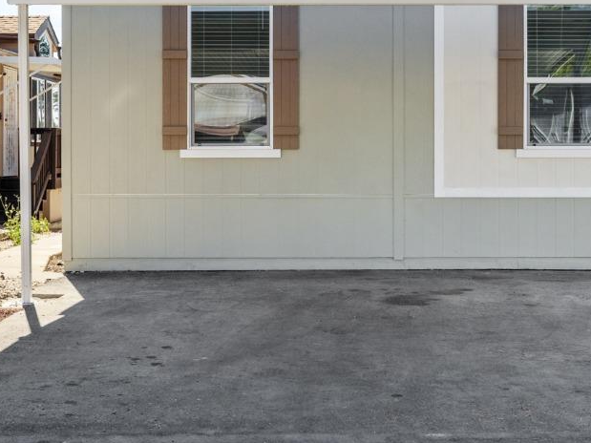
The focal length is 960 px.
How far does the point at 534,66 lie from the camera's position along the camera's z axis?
9.76 metres

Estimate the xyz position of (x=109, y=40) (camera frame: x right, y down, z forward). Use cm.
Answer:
(-192, -187, 991)

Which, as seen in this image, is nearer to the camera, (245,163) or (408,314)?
(408,314)

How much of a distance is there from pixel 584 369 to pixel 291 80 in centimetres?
491

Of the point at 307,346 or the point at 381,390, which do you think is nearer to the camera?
the point at 381,390

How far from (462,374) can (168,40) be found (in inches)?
212

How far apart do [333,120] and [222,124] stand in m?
1.16

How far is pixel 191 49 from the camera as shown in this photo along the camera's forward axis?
392 inches

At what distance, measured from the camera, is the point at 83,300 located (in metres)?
8.57

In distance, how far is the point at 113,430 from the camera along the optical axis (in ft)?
16.0

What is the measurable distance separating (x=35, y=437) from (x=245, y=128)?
568cm

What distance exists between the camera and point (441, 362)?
6.14 metres

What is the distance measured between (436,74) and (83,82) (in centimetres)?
364

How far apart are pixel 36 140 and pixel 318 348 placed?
12.5 metres

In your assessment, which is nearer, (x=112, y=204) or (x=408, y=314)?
(x=408, y=314)

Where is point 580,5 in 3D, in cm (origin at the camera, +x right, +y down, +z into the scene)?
(274, -208, 896)

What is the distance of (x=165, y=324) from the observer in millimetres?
7511

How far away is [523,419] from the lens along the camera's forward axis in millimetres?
4933

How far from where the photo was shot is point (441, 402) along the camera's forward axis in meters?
5.25

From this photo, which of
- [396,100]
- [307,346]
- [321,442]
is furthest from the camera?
[396,100]

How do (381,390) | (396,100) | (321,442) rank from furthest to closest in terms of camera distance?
(396,100) > (381,390) > (321,442)

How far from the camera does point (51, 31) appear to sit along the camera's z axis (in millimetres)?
22828

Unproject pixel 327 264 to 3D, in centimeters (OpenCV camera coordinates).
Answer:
(33, 45, 1005)
